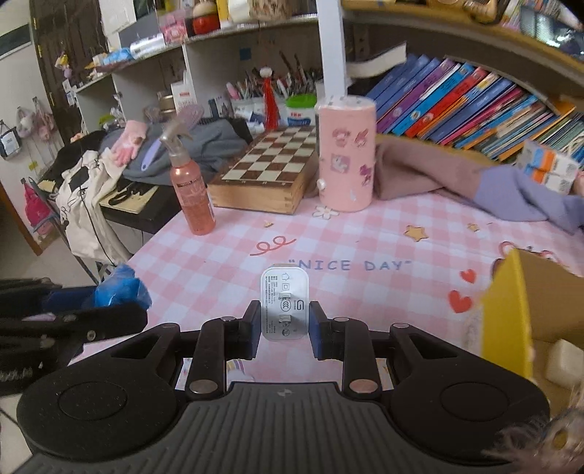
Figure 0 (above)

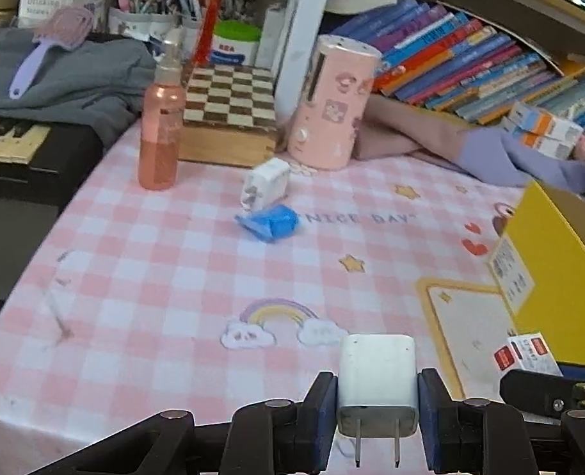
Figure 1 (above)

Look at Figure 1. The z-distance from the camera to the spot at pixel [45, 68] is 573 millimeters.
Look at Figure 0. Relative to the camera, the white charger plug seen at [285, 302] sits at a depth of 139 millimeters.
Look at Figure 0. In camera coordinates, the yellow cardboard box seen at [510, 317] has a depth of 140 millimeters.
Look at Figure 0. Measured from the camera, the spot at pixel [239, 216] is 429 millimeters away.
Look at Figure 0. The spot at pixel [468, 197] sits 380 millimeters from the camera.
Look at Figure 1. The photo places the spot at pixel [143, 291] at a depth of 379 millimeters.
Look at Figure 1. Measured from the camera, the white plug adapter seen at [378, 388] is 131 millimeters away.
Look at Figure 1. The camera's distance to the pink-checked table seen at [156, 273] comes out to 400 millimeters.
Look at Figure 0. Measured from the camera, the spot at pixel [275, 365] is 246 millimeters away.
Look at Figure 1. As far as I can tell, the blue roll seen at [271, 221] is 459 millimeters from the camera.
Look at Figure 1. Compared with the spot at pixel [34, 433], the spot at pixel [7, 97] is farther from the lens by 270 millimeters.
